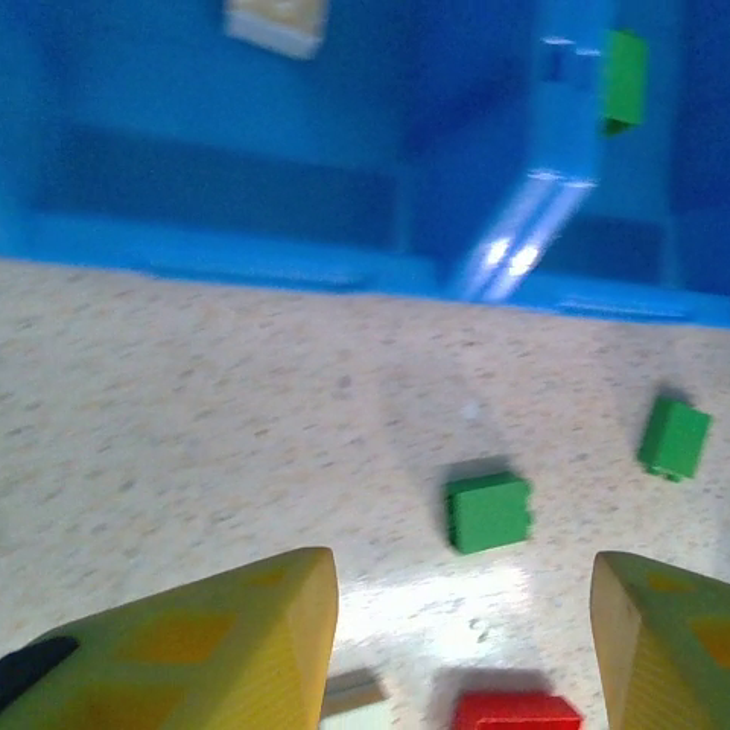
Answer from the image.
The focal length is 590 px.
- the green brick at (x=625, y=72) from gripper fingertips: 25.2 cm
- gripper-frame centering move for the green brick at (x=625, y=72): 7.2 cm to the right / 7.0 cm up
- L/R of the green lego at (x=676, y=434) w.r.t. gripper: right
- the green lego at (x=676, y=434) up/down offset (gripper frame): 10.9 cm down
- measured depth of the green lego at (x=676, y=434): 32.4 cm
